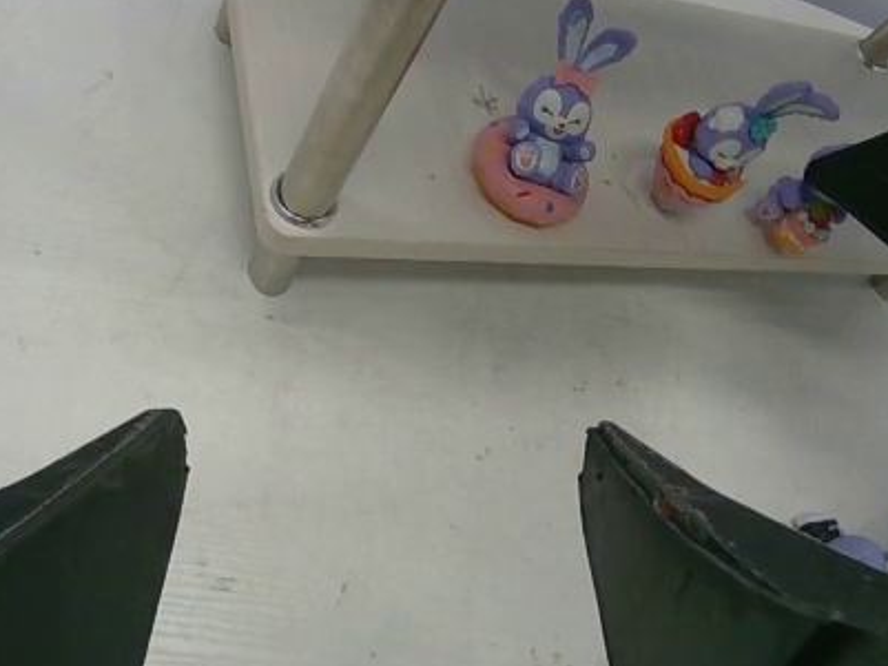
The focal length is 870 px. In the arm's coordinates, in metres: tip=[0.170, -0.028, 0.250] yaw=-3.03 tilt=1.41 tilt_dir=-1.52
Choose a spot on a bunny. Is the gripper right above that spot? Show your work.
Bunny: pixel (731, 133)
Spot straight below the gripper: (172, 651)
Offset right in the image ≈ 0.207 m
Offset up in the image ≈ 0.229 m
Image right, in the arm's axes = (cos(yaw), sin(yaw)) = (cos(-3.03), sin(-3.03)) = (-0.994, -0.111)
Image up, in the arm's axes = (-sin(yaw), cos(yaw)) = (0.111, -0.994)
Move = offset right * image right + offset up * image up = 0.207 * (-0.994, -0.111) + 0.229 * (0.111, -0.994) = (-0.180, -0.251) m
New position = tip + move = (0.170, -0.028) + (-0.180, -0.251) = (-0.010, -0.279) m
Distance to move = sqrt((-0.180)^2 + (-0.251)^2) = 0.309 m
Lined up (within 0.02 m)? 0.309 >= 0.02, so no
